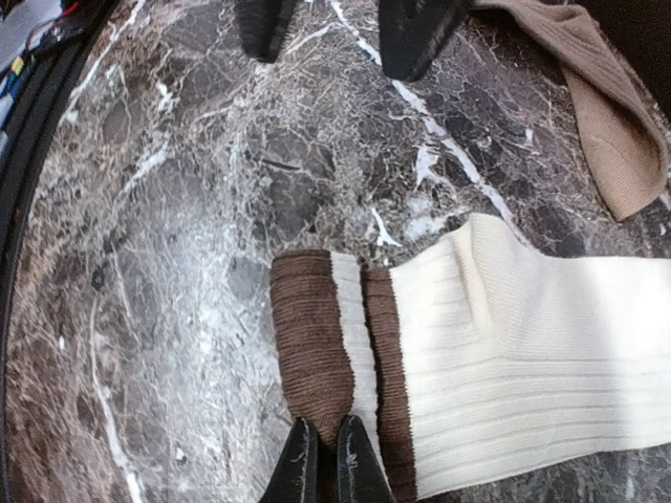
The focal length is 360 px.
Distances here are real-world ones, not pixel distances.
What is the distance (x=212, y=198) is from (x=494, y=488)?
0.487ft

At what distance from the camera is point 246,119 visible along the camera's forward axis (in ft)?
0.51

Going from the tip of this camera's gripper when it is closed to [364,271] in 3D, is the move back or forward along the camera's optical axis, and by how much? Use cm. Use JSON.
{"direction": "forward", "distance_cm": 2.5}

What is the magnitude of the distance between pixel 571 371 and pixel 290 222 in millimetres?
114

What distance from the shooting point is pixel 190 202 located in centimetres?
14.0

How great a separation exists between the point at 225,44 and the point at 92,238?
5.27 inches

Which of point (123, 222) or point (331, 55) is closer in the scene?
point (123, 222)

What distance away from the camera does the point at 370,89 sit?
157 mm

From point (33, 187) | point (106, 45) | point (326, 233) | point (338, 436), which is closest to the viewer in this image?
point (338, 436)

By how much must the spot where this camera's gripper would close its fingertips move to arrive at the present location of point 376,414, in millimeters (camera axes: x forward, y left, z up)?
(3, -14, 5)

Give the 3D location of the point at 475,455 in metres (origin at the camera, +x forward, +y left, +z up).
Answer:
(0.090, -0.045, -0.061)

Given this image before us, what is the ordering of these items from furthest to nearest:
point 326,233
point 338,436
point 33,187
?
point 33,187, point 326,233, point 338,436

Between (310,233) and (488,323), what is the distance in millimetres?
69

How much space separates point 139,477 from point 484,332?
128 millimetres

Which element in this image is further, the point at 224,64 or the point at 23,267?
the point at 224,64

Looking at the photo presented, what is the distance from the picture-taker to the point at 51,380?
0.372 ft

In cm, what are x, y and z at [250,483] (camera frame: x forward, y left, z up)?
(9.7, 2.4, -7.4)

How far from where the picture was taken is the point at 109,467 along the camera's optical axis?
0.10 m

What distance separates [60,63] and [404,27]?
28.1 centimetres

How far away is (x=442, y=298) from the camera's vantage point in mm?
108

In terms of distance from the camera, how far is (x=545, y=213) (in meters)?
0.12

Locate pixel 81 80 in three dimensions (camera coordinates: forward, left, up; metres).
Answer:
(0.193, 0.173, 0.121)

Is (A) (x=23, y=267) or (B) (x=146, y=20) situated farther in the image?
(B) (x=146, y=20)

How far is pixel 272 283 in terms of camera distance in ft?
0.34

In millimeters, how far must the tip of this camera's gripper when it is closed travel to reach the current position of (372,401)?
16

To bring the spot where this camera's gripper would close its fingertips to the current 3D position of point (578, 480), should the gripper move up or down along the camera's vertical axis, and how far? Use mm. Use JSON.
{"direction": "down", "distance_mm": 27}

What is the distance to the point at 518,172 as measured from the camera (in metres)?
0.13
